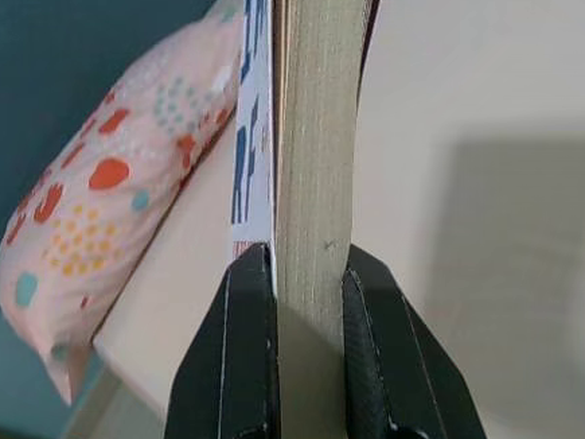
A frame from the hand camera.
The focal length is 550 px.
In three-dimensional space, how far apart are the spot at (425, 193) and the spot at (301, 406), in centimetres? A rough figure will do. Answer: 42
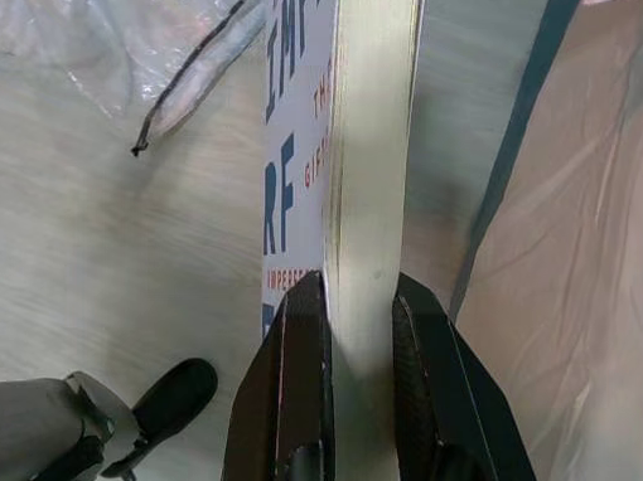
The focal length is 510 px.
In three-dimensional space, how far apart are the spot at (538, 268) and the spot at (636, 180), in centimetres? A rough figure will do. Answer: 10
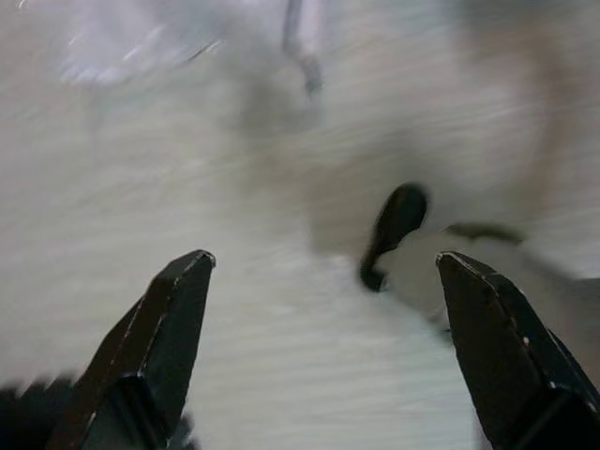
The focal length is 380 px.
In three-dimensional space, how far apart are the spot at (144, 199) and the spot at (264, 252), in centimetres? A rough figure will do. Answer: 24
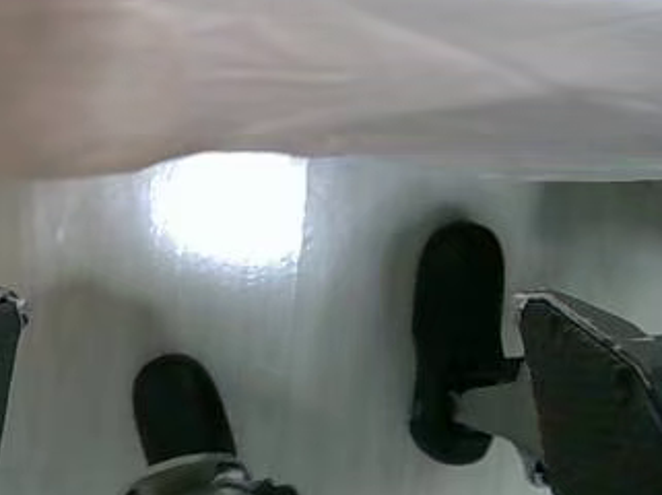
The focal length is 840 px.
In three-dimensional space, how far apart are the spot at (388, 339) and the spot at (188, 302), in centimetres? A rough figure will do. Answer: 17
